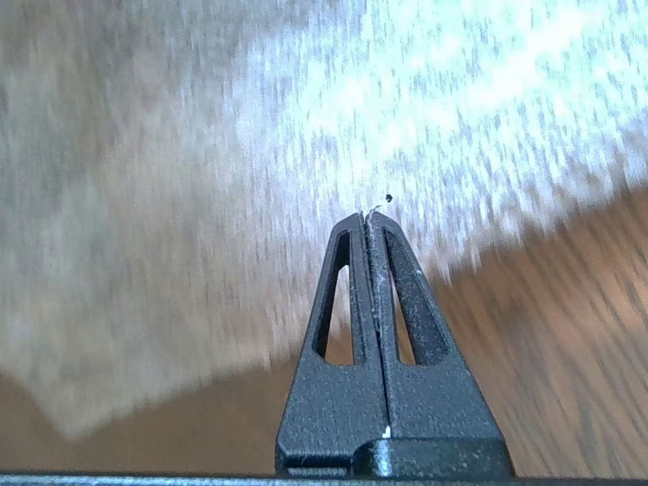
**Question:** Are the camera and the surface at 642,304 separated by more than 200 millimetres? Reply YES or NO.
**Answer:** NO

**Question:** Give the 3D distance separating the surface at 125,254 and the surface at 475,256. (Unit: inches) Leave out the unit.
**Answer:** 7.3

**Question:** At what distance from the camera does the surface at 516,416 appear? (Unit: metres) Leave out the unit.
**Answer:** 0.176

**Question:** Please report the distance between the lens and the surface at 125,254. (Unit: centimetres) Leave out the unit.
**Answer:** 24.1

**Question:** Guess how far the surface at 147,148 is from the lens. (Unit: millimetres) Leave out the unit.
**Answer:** 208

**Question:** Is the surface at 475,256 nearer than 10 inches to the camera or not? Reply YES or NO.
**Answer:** YES

